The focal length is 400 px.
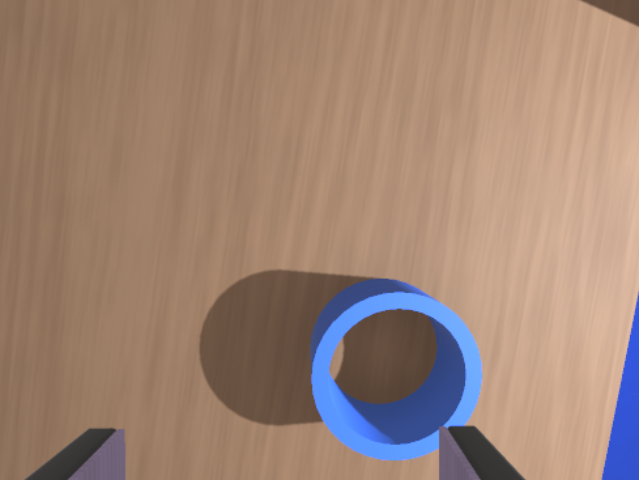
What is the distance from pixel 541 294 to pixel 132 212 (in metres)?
0.274

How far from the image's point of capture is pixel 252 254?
0.259 metres

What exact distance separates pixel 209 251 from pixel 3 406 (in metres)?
0.166

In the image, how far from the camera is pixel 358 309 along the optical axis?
8.46 inches

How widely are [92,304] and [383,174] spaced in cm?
20.5

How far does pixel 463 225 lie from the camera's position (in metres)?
0.263

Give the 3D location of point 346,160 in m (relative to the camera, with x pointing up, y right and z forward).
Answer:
(0.051, 0.018, 0.258)

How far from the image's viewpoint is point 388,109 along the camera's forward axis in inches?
10.11

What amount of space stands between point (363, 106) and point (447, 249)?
108mm

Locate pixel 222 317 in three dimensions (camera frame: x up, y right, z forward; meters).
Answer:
(-0.050, -0.063, 0.261)

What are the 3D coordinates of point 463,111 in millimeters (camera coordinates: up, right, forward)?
(83, 93, 259)

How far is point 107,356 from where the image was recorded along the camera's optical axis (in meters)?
0.259

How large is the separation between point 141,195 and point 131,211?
1.2cm

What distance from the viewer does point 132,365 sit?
0.854ft

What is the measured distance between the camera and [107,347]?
25.9cm

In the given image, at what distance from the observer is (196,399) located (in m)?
0.263

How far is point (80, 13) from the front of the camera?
0.246m

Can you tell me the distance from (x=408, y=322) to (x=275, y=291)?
91 millimetres
